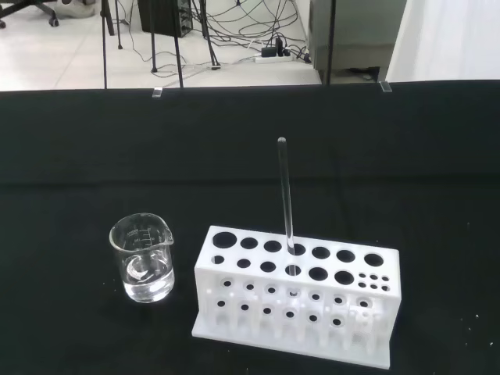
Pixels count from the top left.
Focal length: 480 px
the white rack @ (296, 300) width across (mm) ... 133
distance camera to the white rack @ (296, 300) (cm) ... 54.1
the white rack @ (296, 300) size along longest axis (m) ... 0.227
